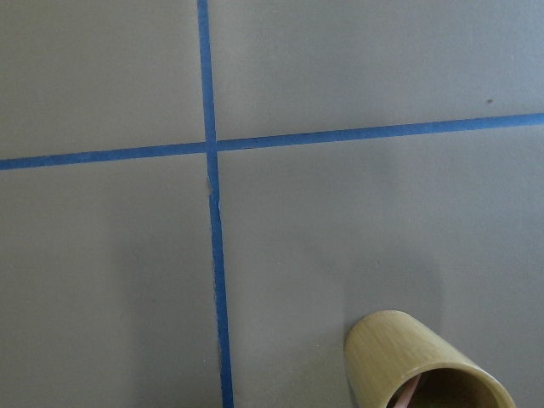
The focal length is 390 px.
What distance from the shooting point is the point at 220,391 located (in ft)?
1.17

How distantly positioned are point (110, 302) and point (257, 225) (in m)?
0.15

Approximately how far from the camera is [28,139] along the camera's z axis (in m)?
0.37

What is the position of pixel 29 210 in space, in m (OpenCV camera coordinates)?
(-0.230, 0.007, 0.370)

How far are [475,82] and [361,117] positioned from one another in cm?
11.1

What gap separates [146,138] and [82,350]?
0.672 ft

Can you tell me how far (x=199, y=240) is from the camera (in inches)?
14.34

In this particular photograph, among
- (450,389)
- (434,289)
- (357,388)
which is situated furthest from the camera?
(434,289)

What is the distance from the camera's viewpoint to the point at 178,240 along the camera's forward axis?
14.36 inches

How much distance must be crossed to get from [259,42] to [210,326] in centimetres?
27.0

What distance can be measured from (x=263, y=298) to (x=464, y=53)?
29.6 cm

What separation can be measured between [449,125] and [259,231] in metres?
0.20

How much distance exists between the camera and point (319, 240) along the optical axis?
36.1cm

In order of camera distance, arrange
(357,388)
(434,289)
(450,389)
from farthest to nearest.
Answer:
(434,289)
(450,389)
(357,388)

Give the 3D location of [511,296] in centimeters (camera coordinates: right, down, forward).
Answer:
(21.4, 8.4, 35.3)

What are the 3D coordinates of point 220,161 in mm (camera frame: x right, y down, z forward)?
(-49, -39, 368)

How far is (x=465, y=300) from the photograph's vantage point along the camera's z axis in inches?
13.94

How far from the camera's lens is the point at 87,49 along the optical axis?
37.8 cm

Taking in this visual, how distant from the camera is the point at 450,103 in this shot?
14.39 inches

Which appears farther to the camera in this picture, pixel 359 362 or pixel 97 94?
pixel 97 94

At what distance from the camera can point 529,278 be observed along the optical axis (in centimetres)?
35.3

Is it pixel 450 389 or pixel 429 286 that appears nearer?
pixel 450 389

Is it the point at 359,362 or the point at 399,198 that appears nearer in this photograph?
the point at 359,362
